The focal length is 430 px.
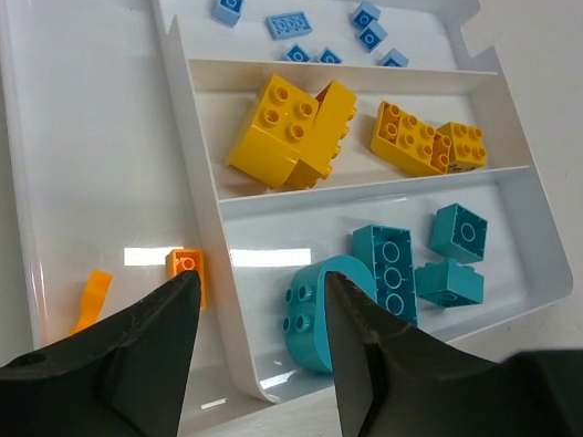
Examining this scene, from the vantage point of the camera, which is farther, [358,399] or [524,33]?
[524,33]

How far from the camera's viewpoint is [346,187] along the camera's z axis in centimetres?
25.2

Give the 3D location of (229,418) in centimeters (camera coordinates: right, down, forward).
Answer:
(-2.8, 9.0, 19.1)

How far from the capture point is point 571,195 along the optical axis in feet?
1.355

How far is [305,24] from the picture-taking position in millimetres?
311

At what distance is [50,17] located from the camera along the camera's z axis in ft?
0.772

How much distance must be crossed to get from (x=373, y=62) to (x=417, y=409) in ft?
1.045

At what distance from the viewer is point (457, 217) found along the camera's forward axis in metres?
0.301

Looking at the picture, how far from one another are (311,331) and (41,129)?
172 mm

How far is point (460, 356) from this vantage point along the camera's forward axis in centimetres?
7.6

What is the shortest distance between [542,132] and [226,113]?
321 mm

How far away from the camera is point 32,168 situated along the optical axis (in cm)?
21.1

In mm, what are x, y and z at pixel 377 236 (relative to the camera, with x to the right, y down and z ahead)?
(54, 11, 272)

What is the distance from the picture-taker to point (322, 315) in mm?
223

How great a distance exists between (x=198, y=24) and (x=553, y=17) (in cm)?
42.0

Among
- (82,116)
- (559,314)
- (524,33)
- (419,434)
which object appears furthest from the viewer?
(524,33)

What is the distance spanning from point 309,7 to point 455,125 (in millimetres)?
140

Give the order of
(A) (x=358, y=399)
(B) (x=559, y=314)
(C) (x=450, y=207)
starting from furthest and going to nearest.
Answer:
(B) (x=559, y=314) > (C) (x=450, y=207) > (A) (x=358, y=399)

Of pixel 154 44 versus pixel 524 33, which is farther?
pixel 524 33

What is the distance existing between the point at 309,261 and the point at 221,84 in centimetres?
11.9

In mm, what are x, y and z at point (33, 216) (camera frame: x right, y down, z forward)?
(-125, -1, 206)

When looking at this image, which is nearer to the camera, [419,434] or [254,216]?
[419,434]

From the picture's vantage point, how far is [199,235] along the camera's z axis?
0.780 feet
